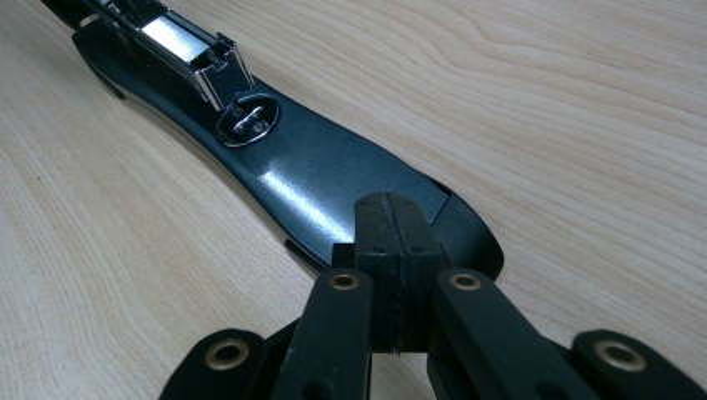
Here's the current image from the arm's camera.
Question: Nearer to camera: the surface at x=45, y=112, or the surface at x=516, y=70?
Answer: the surface at x=516, y=70

Question: Nearer to camera: the surface at x=42, y=337, or the surface at x=381, y=255?
Answer: the surface at x=381, y=255

Question: Nearer to camera: the surface at x=72, y=315, or the surface at x=682, y=44?
Answer: the surface at x=72, y=315

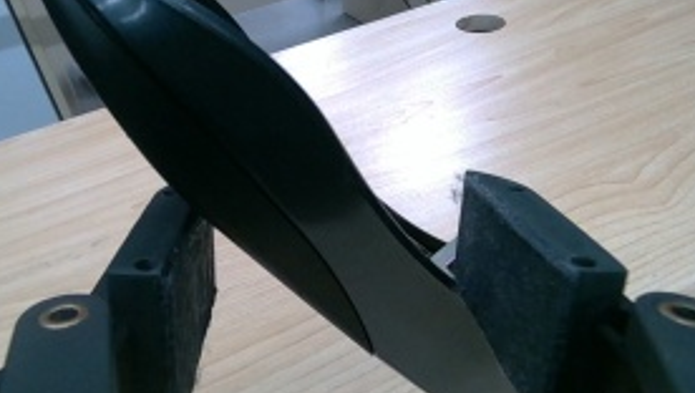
Question: Nearer to camera: the surface at x=26, y=238, or the surface at x=96, y=3?
Answer: the surface at x=96, y=3

Question: Nearer to camera: the surface at x=6, y=16, or the surface at x=681, y=243?
Answer: the surface at x=681, y=243

Question: Nearer to camera: the surface at x=406, y=180, or the surface at x=378, y=119?
Answer: the surface at x=406, y=180

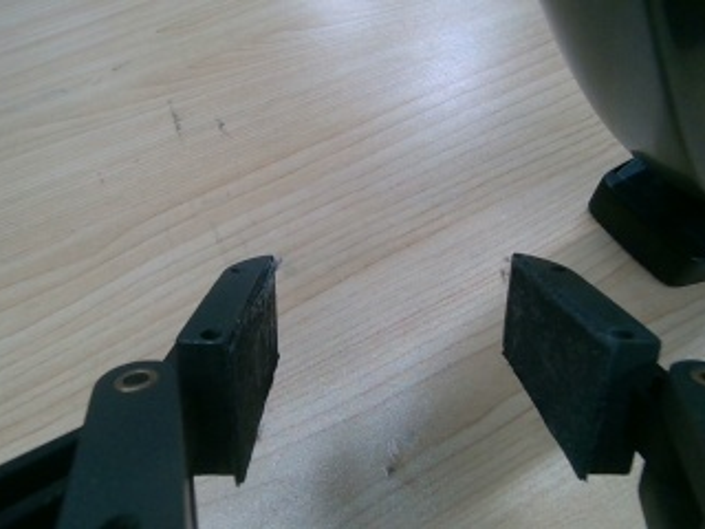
Question: Nearer to camera: the surface at x=395, y=371, or the surface at x=1, y=241?
Answer: the surface at x=395, y=371

Question: Nearer to camera: the surface at x=291, y=142, or the surface at x=512, y=219?
Answer: the surface at x=512, y=219

Question: Nearer to camera: the surface at x=230, y=106, or the surface at x=417, y=479?
Answer: the surface at x=417, y=479

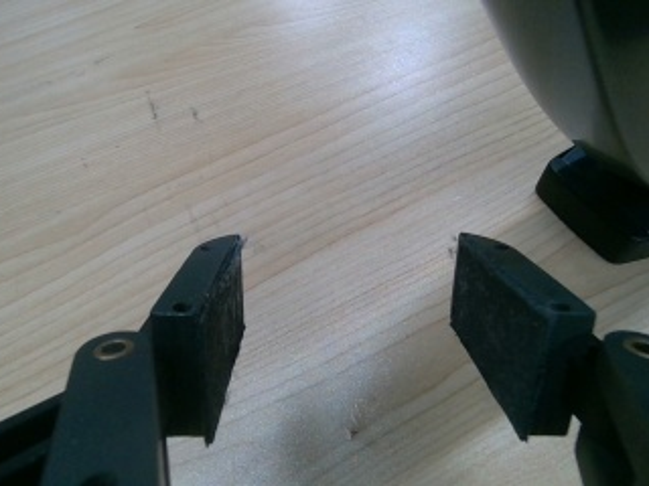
Question: Nearer to camera: the surface at x=319, y=65, or the surface at x=171, y=274?
Answer: the surface at x=171, y=274

